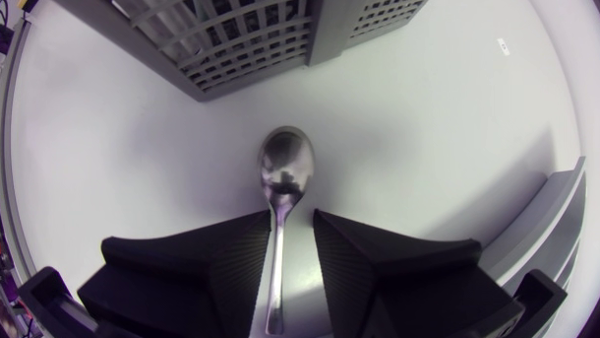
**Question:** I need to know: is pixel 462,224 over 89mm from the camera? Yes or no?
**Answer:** Yes.

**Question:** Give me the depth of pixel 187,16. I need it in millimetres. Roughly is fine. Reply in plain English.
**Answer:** Approximately 44mm.

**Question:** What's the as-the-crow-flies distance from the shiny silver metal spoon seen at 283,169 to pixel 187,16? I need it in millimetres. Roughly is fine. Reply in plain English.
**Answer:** I get 77mm.

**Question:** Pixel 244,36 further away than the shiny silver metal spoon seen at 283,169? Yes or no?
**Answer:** No.

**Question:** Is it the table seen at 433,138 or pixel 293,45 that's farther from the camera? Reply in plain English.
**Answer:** I'd go with the table seen at 433,138.

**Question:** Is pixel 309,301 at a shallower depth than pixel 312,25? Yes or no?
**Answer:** No.

